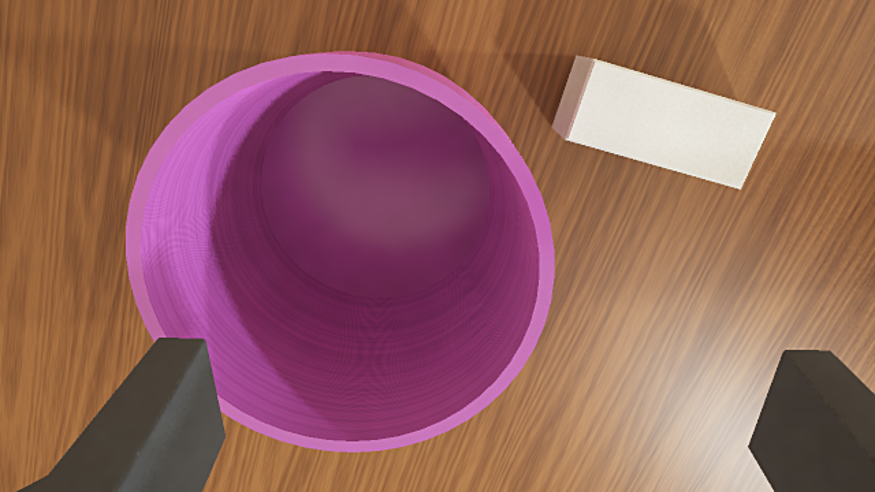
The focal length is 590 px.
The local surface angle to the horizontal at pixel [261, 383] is 89 degrees.
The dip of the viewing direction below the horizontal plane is 70 degrees.
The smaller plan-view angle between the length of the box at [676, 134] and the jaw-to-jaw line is 14 degrees.
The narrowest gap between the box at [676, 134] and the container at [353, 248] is 19 mm.
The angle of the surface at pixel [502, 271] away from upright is 4 degrees.
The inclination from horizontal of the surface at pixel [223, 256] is 86 degrees.
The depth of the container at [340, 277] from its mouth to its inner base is 77 mm.
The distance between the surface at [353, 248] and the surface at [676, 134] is 117 mm.
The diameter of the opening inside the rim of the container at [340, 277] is 94 mm.
